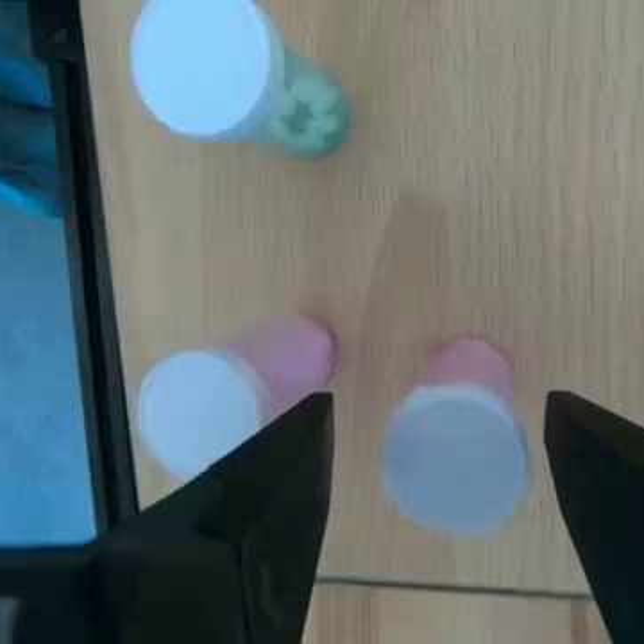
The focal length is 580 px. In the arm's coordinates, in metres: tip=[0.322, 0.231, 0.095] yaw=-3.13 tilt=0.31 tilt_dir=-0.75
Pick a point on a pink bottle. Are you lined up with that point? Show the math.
Pink bottle: pixel (453, 439)
Spot straight below the gripper: (453, 420)
Error right in the image ≈ 0.001 m
Error up in the image ≈ -0.001 m
Image right, in the arm's axes = (cos(yaw), sin(yaw)) = (cos(-3.13), sin(-3.13)) = (-1.000, -0.012)
Image up, in the arm's axes = (-sin(yaw), cos(yaw)) = (0.012, -1.000)
Move = error right * image right + error up * image up = 0.001 * (-1.000, -0.012) + (-0.001) * (0.012, -1.000) = (-0.001, 0.001) m
Goal = tip + move = (0.322, 0.231) + (-0.001, 0.001) = (0.321, 0.232) m
Length of the move = sqrt((-0.001)^2 + 0.001^2) = 0.001 m
Lined up (within 0.02 m)? 0.001 < 0.02, so yes
